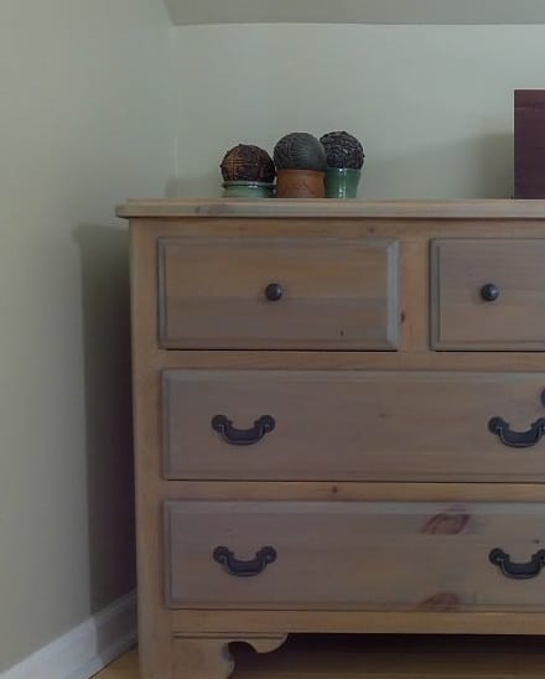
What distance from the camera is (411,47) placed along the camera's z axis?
2307mm

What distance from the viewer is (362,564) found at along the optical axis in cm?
176

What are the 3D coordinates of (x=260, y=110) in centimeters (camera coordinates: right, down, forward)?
(-2, -47, 234)

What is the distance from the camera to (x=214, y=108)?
236 centimetres

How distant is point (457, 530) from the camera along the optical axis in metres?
1.75

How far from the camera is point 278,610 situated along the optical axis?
1776 millimetres

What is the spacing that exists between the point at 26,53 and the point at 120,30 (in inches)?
15.9

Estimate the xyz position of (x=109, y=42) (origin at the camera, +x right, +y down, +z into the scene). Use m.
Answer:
(-0.30, -0.54, 2.06)

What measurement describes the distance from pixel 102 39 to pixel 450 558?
3.58 feet

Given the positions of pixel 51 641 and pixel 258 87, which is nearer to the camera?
pixel 51 641

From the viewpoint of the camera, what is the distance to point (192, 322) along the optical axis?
177 centimetres

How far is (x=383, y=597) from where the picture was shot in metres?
1.76

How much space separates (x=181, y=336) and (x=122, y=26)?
0.69 meters

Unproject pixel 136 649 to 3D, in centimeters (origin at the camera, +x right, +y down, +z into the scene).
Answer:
(-25, 57, 205)

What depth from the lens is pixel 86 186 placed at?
76.9 inches

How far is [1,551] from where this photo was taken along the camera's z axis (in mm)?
1646

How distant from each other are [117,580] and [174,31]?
113cm

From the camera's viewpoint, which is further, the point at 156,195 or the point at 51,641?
the point at 156,195

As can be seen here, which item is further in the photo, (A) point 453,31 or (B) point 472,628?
(A) point 453,31

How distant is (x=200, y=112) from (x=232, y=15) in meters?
0.21

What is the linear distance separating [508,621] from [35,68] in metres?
1.14
